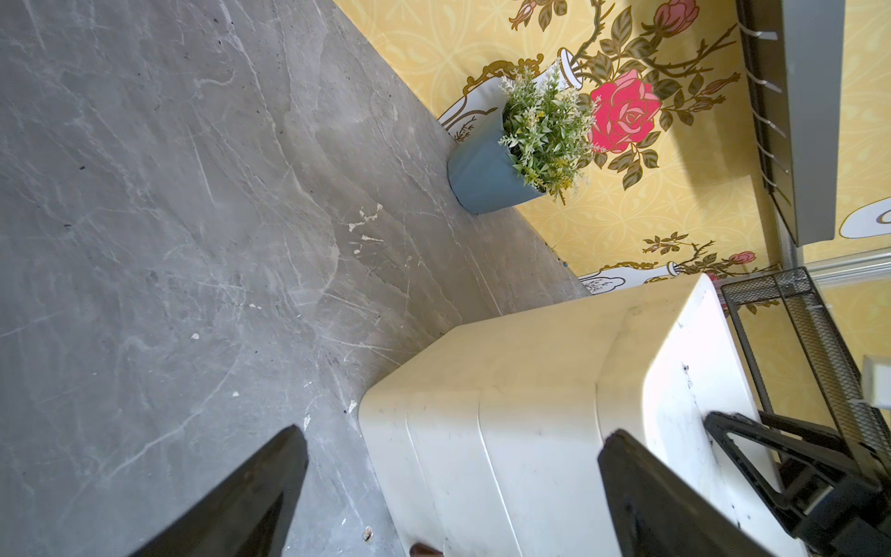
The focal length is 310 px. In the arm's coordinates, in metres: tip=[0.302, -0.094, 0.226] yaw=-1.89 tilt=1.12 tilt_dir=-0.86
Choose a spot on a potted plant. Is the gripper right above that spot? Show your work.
Potted plant: pixel (524, 157)
Where the gripper would land: (237, 428)
Offset right in the image ≈ 0.209 m
Offset up in the image ≈ 0.285 m
Image right, in the arm's axes = (cos(yaw), sin(yaw)) = (cos(-1.89), sin(-1.89)) = (-0.314, -0.949)
Image up, in the arm's axes = (-sin(yaw), cos(yaw)) = (0.949, -0.314)
Move = offset right × image right + offset up × image up = 0.209 × (-0.314, -0.949) + 0.285 × (0.949, -0.314) = (0.205, -0.288) m
Target = tip + move = (0.302, -0.094) + (0.205, -0.288) = (0.507, -0.382) m
Distance to move = √(0.205² + (-0.288)²) = 0.354 m
Lined up (within 0.02 m)? 0.354 ≥ 0.02, so no
